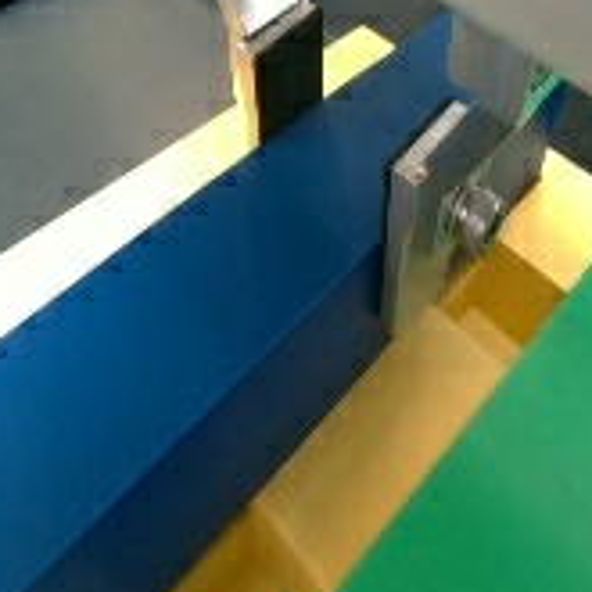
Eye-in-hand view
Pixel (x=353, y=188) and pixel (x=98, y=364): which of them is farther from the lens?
Pixel (x=353, y=188)
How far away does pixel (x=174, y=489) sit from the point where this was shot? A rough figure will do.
About 10 cm
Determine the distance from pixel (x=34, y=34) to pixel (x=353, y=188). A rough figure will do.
About 30 cm
